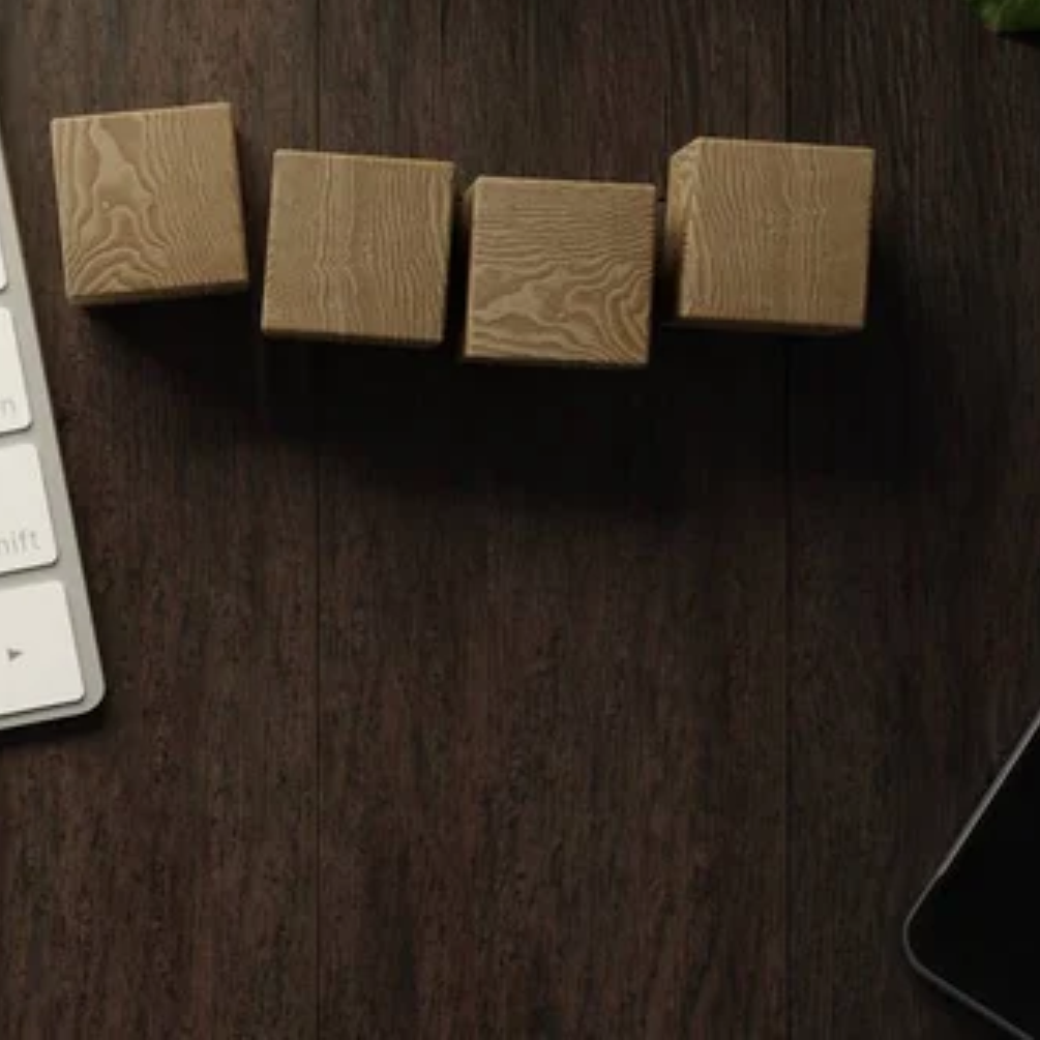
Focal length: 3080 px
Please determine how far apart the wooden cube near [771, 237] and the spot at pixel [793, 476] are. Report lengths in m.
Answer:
They're about 0.037 metres apart.
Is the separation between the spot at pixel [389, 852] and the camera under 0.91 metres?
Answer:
Yes.
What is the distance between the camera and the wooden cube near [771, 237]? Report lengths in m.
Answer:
Roughly 0.396 metres from the viewpoint.
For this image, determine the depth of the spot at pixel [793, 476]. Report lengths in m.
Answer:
The camera is 0.415 metres from the spot at pixel [793, 476].
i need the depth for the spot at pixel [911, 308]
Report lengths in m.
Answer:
Approximately 0.416 metres.
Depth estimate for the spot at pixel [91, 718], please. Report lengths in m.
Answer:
Somewhere near 0.410 metres.
